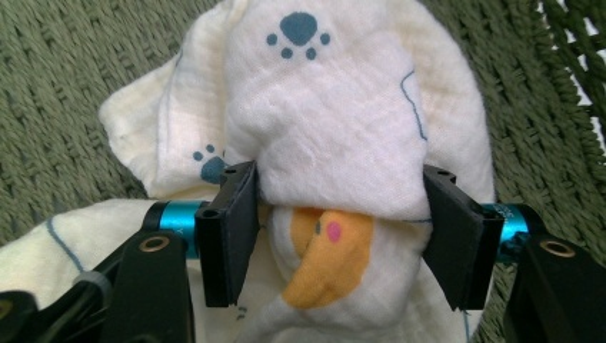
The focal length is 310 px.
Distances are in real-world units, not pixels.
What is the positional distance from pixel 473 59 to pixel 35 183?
7.54 inches

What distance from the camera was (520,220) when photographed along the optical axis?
7.4 cm

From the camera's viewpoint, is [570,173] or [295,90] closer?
[295,90]

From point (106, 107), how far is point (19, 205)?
57 millimetres

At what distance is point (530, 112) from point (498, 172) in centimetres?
2.9

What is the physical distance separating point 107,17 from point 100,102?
0.116 ft

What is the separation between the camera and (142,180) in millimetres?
113

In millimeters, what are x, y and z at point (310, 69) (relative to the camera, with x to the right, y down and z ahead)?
(2, -28, 86)

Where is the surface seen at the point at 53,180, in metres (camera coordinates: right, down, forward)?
(-0.106, 0.004, 0.130)

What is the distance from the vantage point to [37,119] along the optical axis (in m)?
0.130

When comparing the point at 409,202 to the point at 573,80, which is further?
the point at 573,80

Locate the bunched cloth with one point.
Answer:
(336, 136)

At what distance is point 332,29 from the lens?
8.5 cm

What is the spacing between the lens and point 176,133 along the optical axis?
0.332 feet

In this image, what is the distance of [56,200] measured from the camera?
5.14 inches

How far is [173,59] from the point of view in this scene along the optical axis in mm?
125

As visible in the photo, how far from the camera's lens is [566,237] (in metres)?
0.129

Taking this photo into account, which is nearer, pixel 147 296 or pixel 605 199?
pixel 147 296
